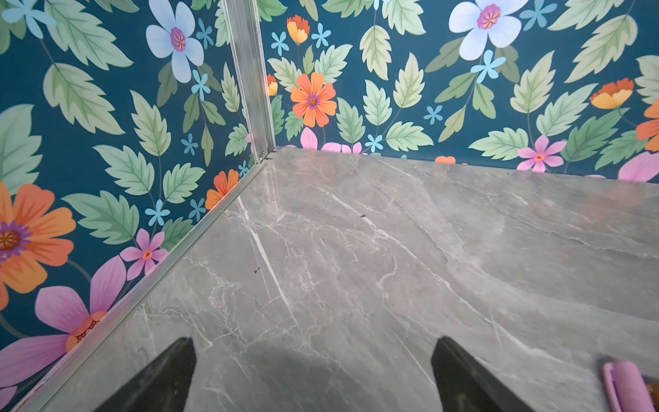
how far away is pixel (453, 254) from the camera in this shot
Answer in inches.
Roughly 10.3 inches.
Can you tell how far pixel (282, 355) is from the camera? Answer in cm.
Roughly 18.3 centimeters.
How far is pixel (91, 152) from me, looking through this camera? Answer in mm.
Roughly 232 millimeters.
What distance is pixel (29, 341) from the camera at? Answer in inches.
Roughly 7.8 inches.
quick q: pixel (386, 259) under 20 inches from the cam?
Yes.
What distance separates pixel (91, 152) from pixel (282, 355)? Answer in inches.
Roughly 10.3 inches.
